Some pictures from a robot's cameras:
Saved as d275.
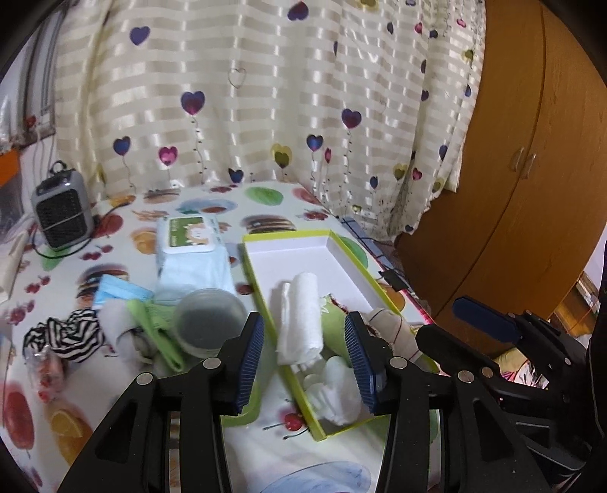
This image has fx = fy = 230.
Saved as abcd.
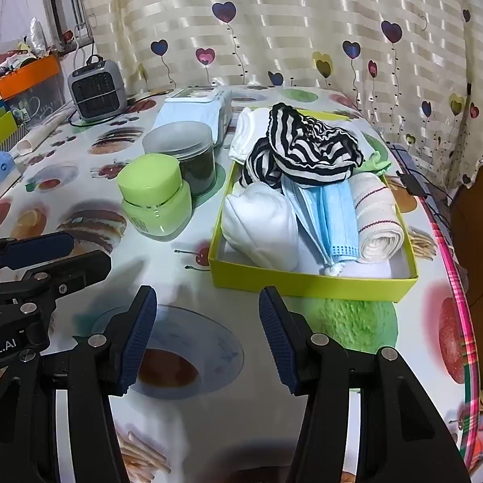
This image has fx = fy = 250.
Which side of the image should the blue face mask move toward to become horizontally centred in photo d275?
right
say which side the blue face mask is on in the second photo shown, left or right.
right
